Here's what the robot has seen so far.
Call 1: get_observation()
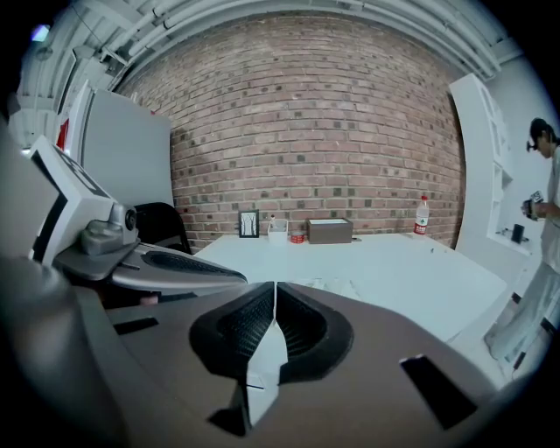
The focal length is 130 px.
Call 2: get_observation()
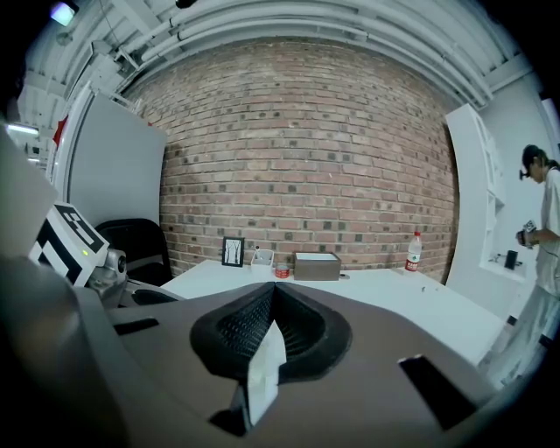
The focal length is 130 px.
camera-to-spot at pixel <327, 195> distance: 24.3 inches
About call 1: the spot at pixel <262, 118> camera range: 23.0 inches
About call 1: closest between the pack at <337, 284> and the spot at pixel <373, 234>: the pack at <337, 284>
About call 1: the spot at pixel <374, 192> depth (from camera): 23.9 inches
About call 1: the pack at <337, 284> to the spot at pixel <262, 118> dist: 30.3 inches
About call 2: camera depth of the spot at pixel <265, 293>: 3.7 inches
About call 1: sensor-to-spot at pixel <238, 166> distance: 25.9 inches
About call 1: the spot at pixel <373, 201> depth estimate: 24.3 inches
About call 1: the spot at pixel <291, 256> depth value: 19.2 inches
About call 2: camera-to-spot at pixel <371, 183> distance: 23.4 inches
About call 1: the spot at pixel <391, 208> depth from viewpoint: 24.0 inches
